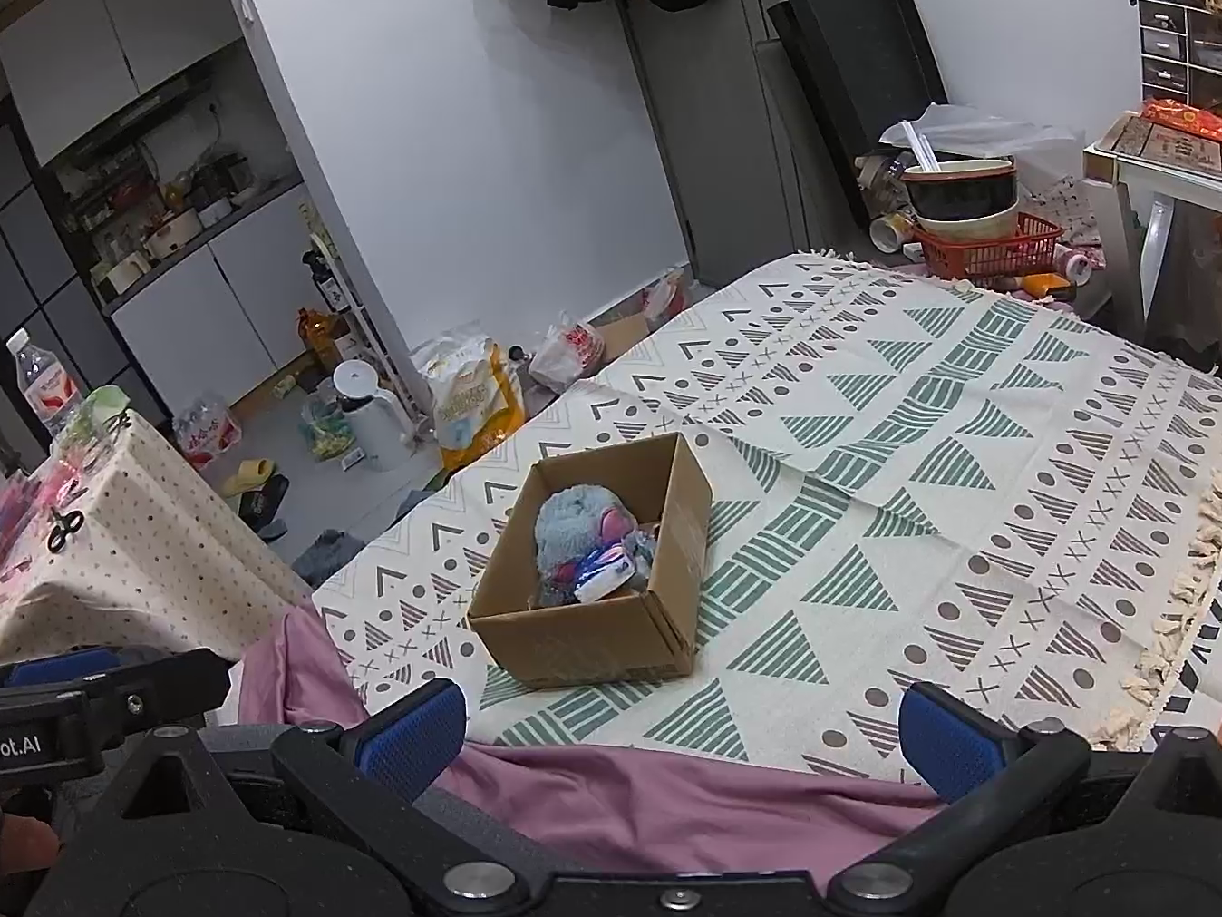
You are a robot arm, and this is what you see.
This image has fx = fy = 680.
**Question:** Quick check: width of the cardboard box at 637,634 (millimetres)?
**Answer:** 176

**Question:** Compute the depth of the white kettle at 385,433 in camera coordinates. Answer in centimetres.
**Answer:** 162.9

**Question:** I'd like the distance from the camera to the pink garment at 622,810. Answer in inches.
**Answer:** 16.8

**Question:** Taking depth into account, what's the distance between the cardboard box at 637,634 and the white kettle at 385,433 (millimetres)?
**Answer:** 1409

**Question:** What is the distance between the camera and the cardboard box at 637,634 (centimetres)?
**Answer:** 46.5

